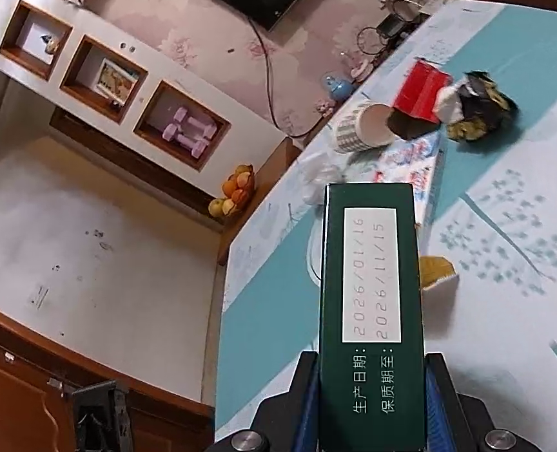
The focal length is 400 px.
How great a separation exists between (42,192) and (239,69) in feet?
6.124

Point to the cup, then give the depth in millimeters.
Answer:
[366, 128], 452 millimeters

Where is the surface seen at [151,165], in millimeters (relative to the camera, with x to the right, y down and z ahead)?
(-1094, -523, 3238)

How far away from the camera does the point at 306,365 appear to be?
10.7cm

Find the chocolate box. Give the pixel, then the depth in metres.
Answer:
[371,316], 0.113 metres

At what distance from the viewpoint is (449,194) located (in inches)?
12.12

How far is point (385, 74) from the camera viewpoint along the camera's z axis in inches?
23.89

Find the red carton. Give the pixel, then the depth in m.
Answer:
[420,91], 0.390 m

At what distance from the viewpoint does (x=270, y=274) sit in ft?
1.853

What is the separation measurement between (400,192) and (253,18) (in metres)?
1.795

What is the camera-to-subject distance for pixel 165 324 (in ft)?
8.747

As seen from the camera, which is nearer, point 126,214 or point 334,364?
point 334,364

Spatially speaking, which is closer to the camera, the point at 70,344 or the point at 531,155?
the point at 531,155

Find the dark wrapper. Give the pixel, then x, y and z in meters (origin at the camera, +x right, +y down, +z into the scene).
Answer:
(482,111), at (0.159, -0.098, 0.282)

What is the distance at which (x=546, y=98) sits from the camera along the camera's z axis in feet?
0.842

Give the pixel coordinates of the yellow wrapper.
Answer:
(440,272)

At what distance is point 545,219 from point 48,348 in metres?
2.375

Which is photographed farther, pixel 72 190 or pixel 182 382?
pixel 72 190

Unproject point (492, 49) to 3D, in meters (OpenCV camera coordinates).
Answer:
(0.226, -0.208, 0.369)

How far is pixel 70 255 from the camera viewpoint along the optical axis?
2.504m

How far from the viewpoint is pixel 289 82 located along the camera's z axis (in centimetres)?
185.8

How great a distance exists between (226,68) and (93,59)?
27.22 inches
